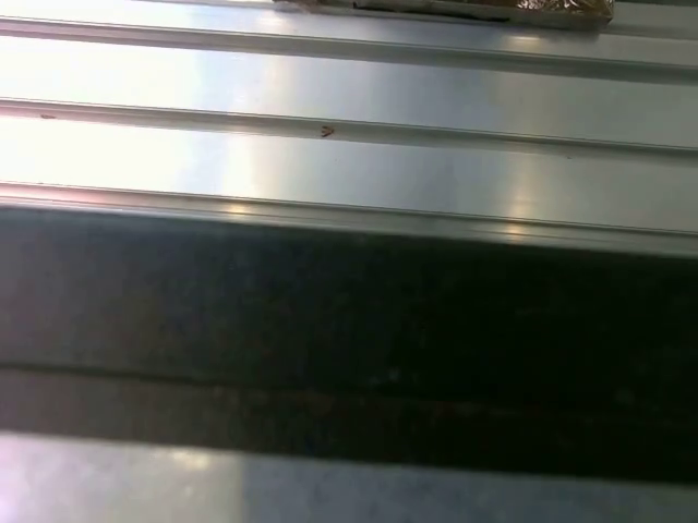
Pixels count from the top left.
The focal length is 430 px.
I need to know: is the spot at (235, 65) over 10 centimetres from the camera?
Answer: yes
From the camera, how far is the spot at (281, 119)? In centimeters, please. Digits only.
Answer: 19.9
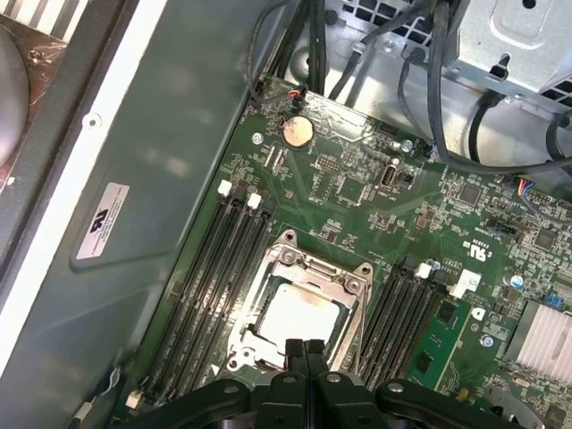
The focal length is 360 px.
I need to know: is the spot at (165, 301) over 10 centimetres from the camera?
Answer: yes
From the camera, how far is the spot at (373, 325)? In centimeters, please. Digits only.
Answer: 23.2
